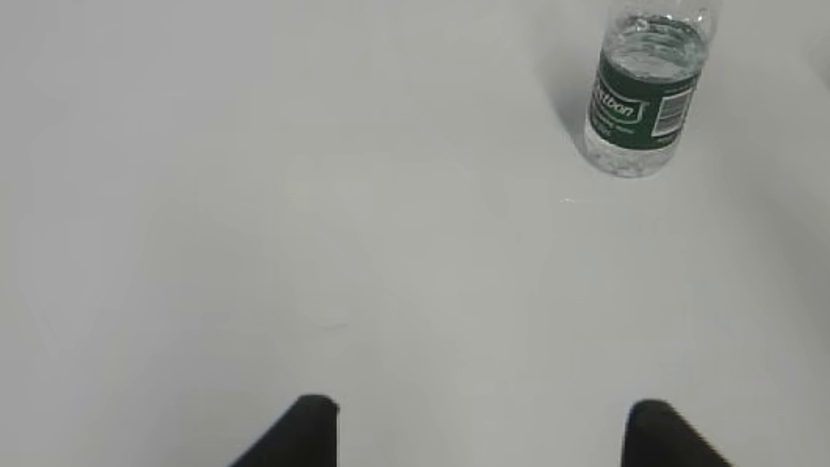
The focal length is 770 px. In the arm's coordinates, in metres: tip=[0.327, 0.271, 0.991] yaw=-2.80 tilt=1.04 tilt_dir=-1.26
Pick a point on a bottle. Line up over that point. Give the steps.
Bottle: at (650, 54)
Where the gripper would land: below the image
Error right in the image ≈ 0.093 m
Error up in the image ≈ 0.279 m
Image right, in the arm's axes = (cos(yaw), sin(yaw)) = (cos(-2.80), sin(-2.80)) = (-0.942, -0.335)
Image up, in the arm's axes = (-sin(yaw), cos(yaw)) = (0.335, -0.942)
Move = error right × image right + error up × image up = 0.093 × (-0.942, -0.335) + 0.279 × (0.335, -0.942) = (0.006, -0.294) m
Goal = tip + move = (0.327, 0.271) + (0.006, -0.294) = (0.333, -0.023) m
Distance to move = √(0.006² + (-0.294)²) = 0.294 m
Lined up before moving (within 0.02 m)? 0.294 ≥ 0.02, so no
